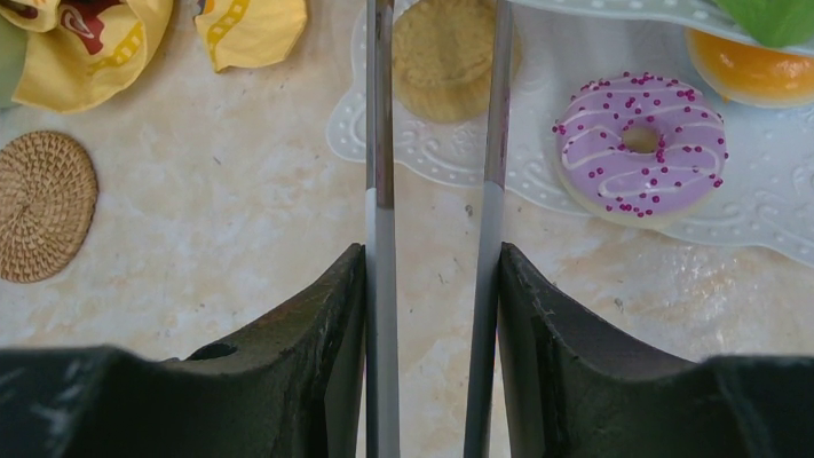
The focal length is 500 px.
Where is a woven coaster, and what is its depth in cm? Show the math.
Pixel: (33, 206)
Edge pixels: (10, 281), (57, 132)
Size in pixels = √((57 - 10)² + (281 - 132)²) = 156 px
True size ≈ 10.0 cm
Depth = focal length × true size / size in pixels = 500 × 10.0 / 156 = 32.1 cm
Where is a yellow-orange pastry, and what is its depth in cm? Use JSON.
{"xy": [761, 77], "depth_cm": 19.4}
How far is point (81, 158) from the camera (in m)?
0.314
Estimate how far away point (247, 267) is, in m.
0.279
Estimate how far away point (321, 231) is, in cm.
27.1
